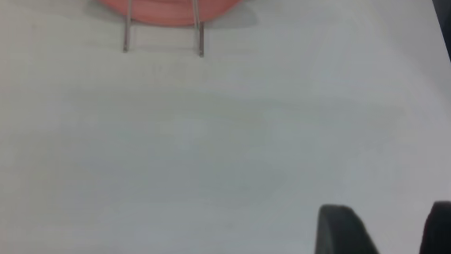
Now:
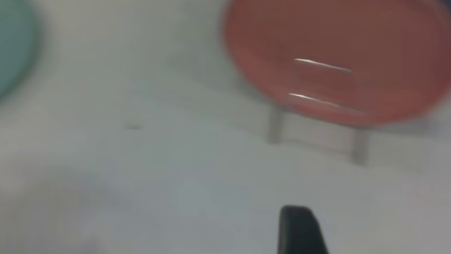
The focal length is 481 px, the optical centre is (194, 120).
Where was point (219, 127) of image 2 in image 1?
[75, 45]
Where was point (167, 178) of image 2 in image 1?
[31, 95]
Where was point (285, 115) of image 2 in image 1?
[135, 28]
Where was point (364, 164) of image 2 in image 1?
[207, 55]
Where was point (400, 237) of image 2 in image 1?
[245, 102]
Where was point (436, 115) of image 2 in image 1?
[257, 11]
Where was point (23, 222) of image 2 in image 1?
out of view
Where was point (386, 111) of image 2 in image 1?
[216, 5]
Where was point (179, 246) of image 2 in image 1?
[52, 148]
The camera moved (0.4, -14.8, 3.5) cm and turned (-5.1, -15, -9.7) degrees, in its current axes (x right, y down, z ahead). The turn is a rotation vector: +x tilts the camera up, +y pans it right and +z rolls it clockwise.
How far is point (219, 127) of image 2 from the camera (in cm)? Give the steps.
In image 1: (75, 45)
Lens distortion: small
Without the rotation = (75, 45) rotated by (5.1, 15, 9.7) degrees = (219, -5)
Parallax in y = -5 − 127 = -132 px
Pixels from centre = -5 − 120 = -125 px
Depth = (focal length × move down − pixels from centre × move ahead) / parallax = (481 × (-14.8) − (-125) × 3.5) / (-132) = (-7118.8 − (-437.5)) / (-132) = -6681.3 / (-132) = 50.6 cm
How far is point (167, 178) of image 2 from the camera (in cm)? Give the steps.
In image 1: (31, 95)
Lens distortion: small
Without the rotation = (31, 95) rotated by (5.1, 15, 9.7) degrees = (171, 38)
Parallax in y = 38 − 178 = -140 px
Pixels from centre = 38 − 120 = -82 px
Depth = (focal length × move down − pixels from centre × move ahead) / parallax = (481 × (-14.8) − (-82) × 3.5) / (-140) = (-7118.8 − (-287)) / (-140) = -6831.8 / (-140) = 48.8 cm
